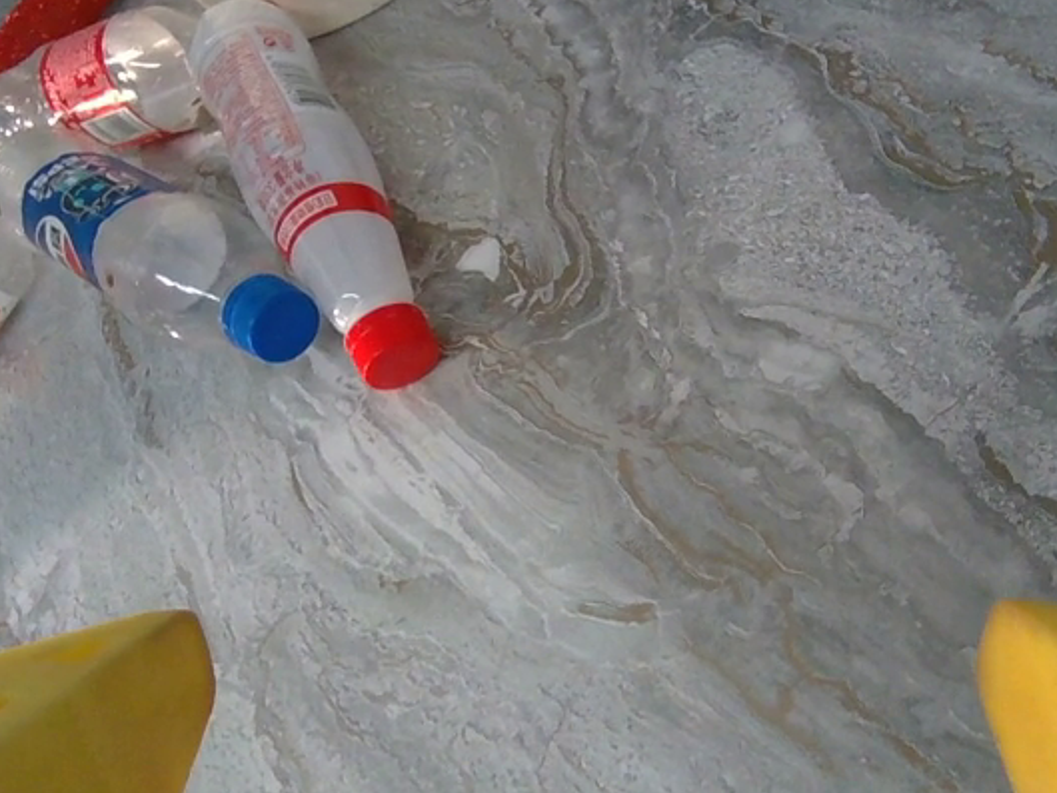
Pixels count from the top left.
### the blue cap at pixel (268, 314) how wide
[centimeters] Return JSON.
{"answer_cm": 3.4}

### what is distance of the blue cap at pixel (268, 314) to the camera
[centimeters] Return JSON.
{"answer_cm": 28.2}

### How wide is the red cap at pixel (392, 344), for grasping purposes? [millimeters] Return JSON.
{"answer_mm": 30}

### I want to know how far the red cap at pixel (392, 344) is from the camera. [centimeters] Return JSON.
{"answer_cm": 27.3}

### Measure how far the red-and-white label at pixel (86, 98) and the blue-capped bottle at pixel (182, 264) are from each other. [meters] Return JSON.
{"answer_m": 0.160}

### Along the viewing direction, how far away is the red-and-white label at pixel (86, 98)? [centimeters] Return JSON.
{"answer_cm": 39.7}

